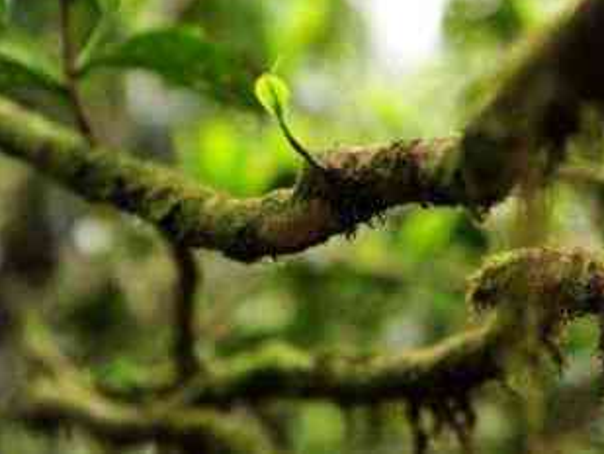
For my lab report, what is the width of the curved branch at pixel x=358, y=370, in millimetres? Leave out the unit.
17
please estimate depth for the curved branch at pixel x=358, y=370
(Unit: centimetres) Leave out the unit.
79.4
